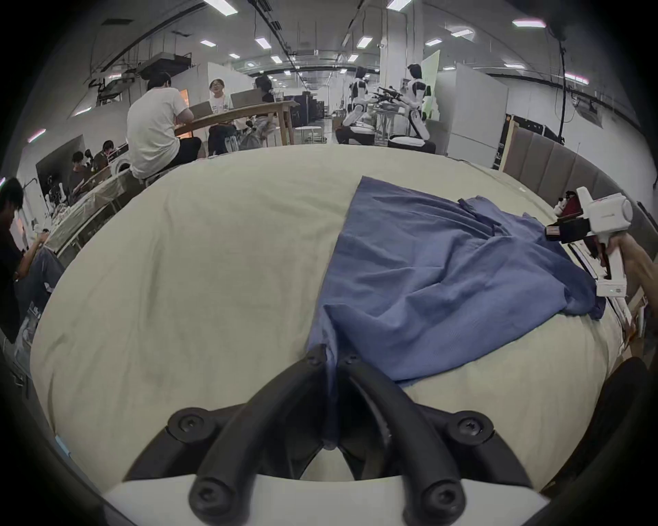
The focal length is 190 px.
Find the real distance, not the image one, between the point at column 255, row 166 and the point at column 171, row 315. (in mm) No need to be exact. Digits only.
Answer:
520
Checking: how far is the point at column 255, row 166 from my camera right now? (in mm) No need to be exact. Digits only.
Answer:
535
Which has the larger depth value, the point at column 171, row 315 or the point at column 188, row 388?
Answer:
point at column 171, row 315
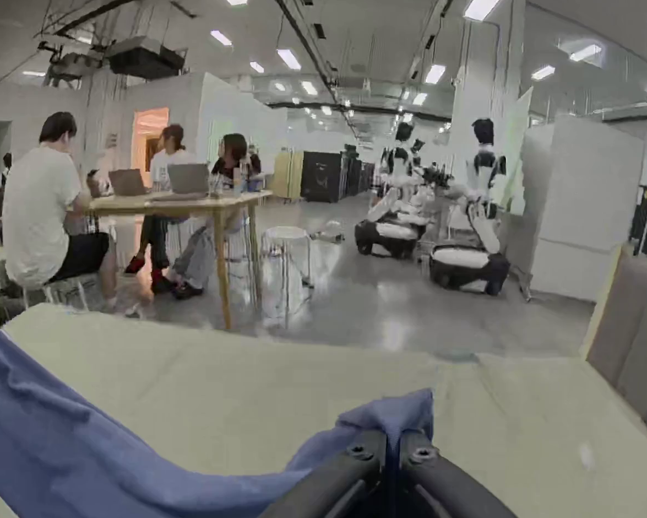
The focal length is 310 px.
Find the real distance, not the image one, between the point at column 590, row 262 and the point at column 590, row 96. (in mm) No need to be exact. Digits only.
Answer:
6958
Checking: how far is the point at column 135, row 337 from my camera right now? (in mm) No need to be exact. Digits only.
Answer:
788
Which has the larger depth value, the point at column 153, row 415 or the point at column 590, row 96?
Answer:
point at column 590, row 96
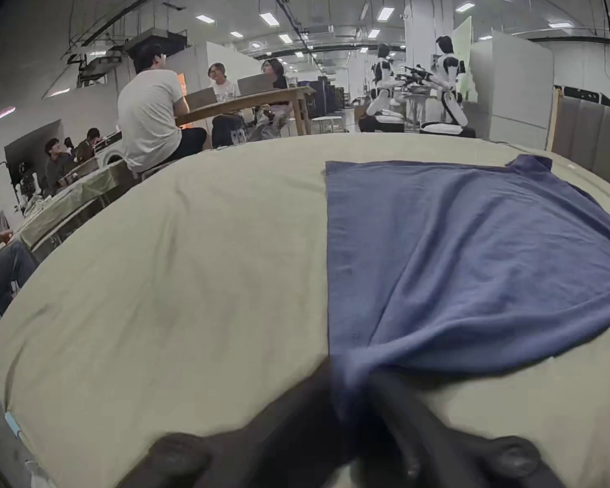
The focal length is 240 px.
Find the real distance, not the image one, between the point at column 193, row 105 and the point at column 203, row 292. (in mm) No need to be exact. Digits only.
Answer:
2332
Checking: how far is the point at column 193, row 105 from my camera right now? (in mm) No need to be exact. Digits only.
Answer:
1852
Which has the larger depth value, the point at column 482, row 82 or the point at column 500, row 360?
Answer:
point at column 482, row 82
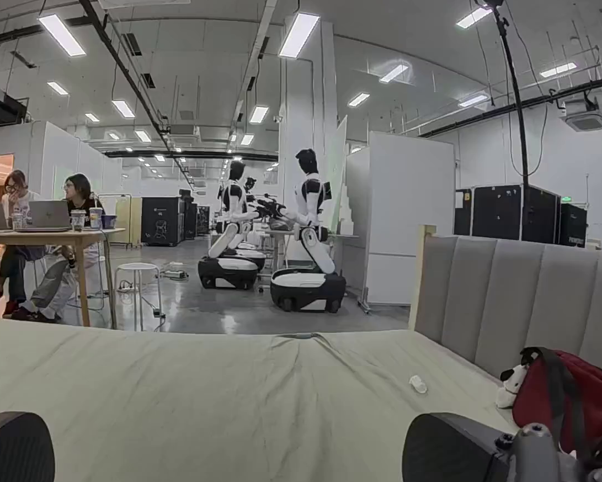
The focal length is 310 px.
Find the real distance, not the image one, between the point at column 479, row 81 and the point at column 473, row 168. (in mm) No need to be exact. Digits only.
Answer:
2586
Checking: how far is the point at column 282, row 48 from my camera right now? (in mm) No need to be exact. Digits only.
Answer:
4118
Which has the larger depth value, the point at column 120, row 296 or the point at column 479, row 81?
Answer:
point at column 479, row 81
